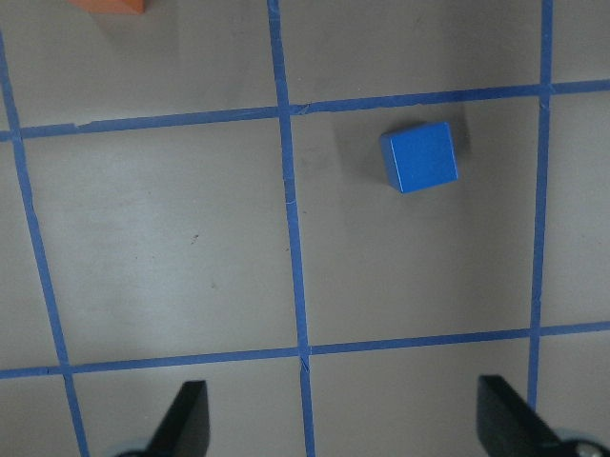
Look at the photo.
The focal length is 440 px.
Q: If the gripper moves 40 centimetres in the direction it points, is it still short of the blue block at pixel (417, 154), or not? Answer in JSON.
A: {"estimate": false}
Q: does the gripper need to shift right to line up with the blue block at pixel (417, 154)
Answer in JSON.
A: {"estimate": true}
